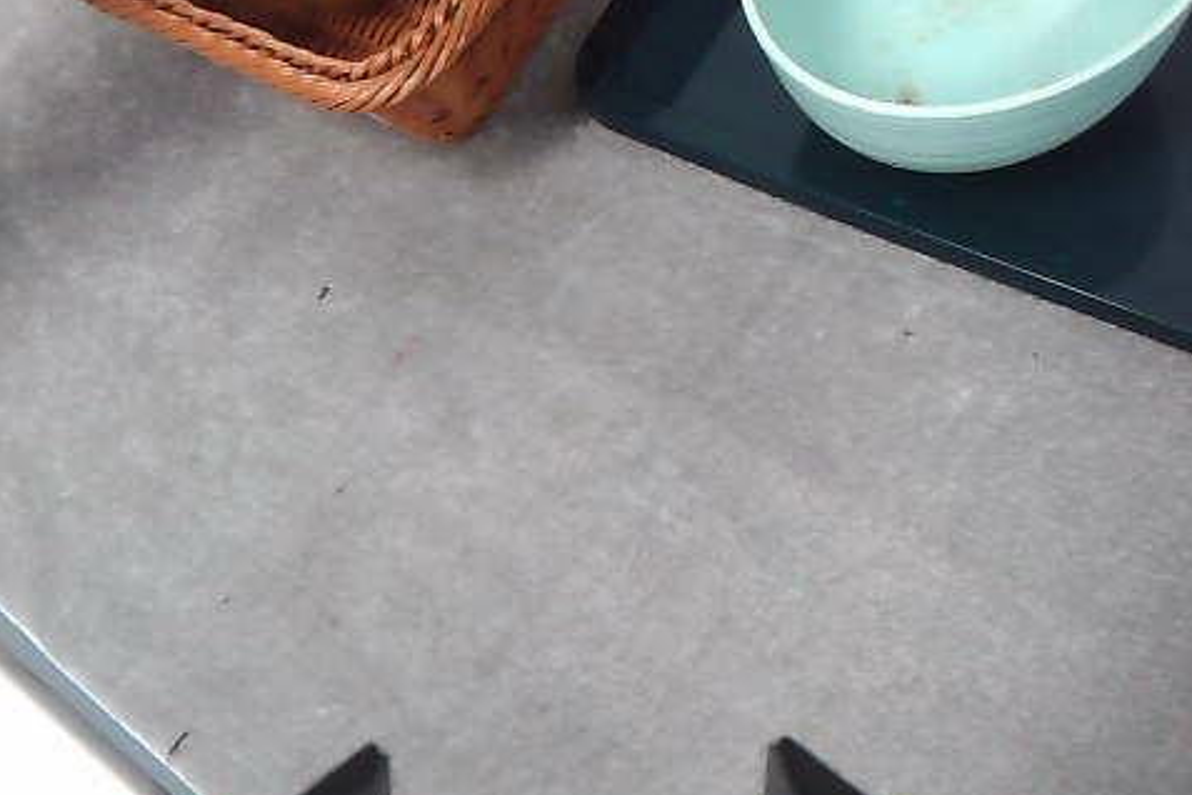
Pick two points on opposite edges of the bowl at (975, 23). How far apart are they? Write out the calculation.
Real size ≈ 9.9 cm
Opposite edges: (758, 43), (1173, 43)
Size in pixels = 1173 - 758 = 415 px
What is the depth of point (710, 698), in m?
0.302
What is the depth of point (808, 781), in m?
0.109
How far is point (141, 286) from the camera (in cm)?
42.1
